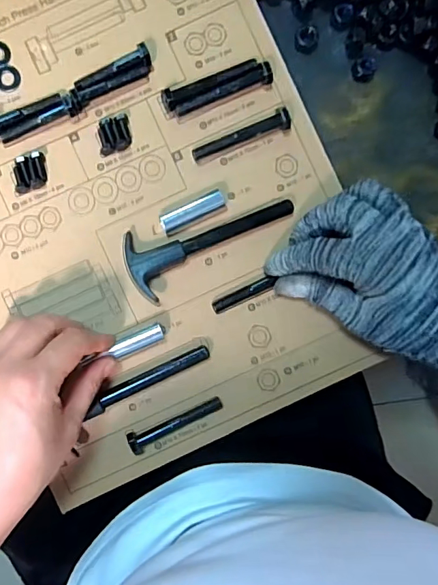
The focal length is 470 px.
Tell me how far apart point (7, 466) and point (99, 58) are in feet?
1.003

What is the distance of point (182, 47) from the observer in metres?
0.378

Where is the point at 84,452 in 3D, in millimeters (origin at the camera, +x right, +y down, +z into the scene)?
(-104, 123, 339)

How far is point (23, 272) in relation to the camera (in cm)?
34.8

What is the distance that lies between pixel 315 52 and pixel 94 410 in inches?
12.59

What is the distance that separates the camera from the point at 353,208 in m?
0.327

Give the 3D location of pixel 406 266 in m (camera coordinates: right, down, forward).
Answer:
(0.114, -0.015, 0.311)

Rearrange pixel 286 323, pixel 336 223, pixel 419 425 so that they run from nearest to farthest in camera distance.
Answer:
pixel 336 223
pixel 286 323
pixel 419 425

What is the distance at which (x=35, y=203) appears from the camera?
1.167 feet

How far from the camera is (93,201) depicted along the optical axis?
0.361m

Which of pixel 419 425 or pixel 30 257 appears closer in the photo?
pixel 30 257

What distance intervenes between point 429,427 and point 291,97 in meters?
0.984

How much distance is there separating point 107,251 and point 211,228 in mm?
82

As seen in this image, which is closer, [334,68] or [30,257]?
[30,257]

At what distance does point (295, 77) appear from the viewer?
0.387 meters

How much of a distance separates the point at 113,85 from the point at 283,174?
146mm

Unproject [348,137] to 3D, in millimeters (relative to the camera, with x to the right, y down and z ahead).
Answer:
(97, -118, 390)

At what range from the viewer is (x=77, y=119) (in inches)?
14.33

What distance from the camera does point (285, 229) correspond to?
14.55 inches

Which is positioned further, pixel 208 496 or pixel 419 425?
pixel 419 425

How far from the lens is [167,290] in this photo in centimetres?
36.2

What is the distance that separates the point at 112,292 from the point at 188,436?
126 mm

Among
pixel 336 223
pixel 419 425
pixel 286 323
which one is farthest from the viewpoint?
pixel 419 425
